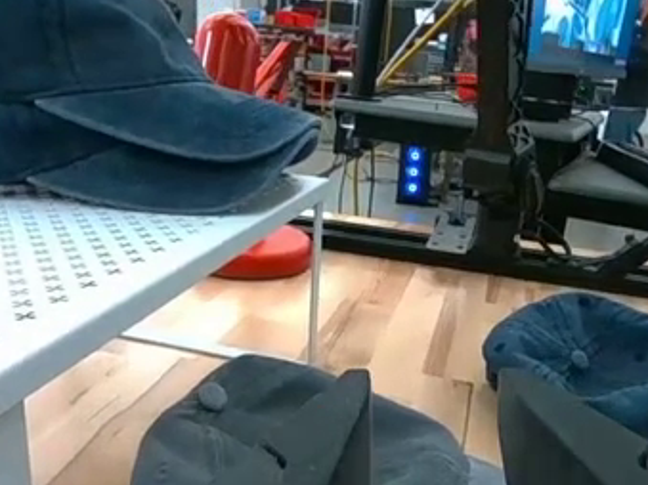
the hat at (100, 98) depth estimate: 347 mm
the point at (582, 134) camera distance: 973 mm
the point at (398, 482)/the point at (4, 352) farther from lens: The point at (398, 482)
distance from camera to the point at (146, 411): 425 mm
the point at (306, 287) z-depth: 661 mm
the point at (505, 304) depth (from camera): 624 mm
